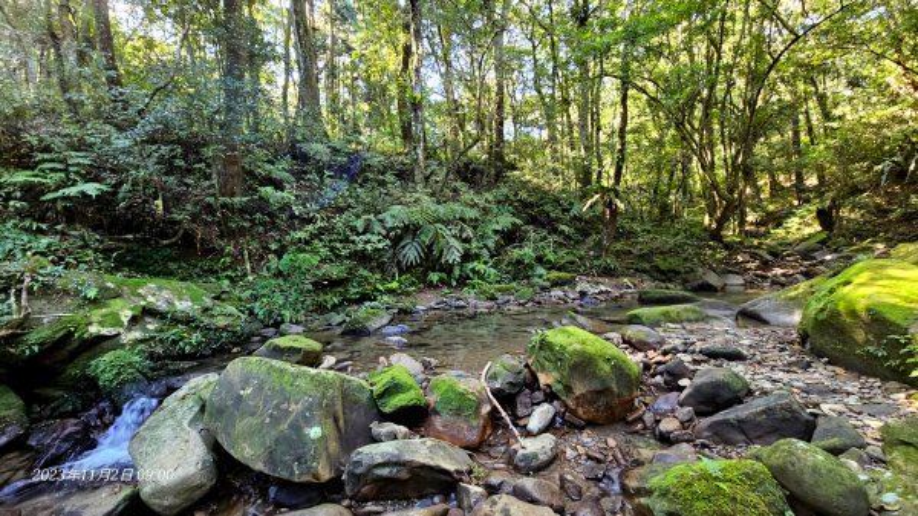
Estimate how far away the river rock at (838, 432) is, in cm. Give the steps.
Endpoints: (810, 440), (865, 440)
Real size: about 38.6 cm
Size in the image = 865 - 810 = 55 px
Focal length: about 420 px
Depth = focal length * real size / size in the image = 420 * 38.6 / 55 = 294.8 cm
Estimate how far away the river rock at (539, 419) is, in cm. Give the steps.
Endpoints: (550, 403), (530, 434)
Real size: about 33.3 cm
Size in the image = sqrt((550 - 530)^2 + (434 - 403)^2) = 37 px
Depth = focal length * real size / size in the image = 420 * 33.3 / 37 = 378.0 cm
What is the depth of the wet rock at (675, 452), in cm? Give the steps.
Endpoints: (652, 459), (695, 451)
Real size: about 33.5 cm
Size in the image = sqrt((695 - 652)^2 + (459 - 451)^2) = 44 px
Depth = focal length * real size / size in the image = 420 * 33.5 / 44 = 319.8 cm
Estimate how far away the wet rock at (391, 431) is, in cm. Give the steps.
Endpoints: (370, 431), (412, 431)
Real size: about 35.2 cm
Size in the image = 412 - 370 = 42 px
Depth = focal length * real size / size in the image = 420 * 35.2 / 42 = 352.0 cm
